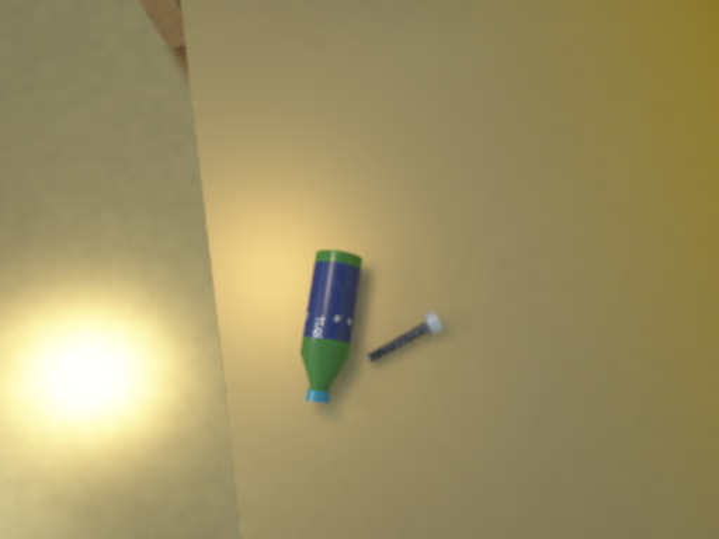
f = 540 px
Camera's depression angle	76 deg
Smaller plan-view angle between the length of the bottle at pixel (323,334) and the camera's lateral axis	82 deg
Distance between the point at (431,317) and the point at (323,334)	141 mm
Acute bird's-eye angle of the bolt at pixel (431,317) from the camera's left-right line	29 deg
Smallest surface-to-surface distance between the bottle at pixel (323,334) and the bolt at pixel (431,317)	22 mm
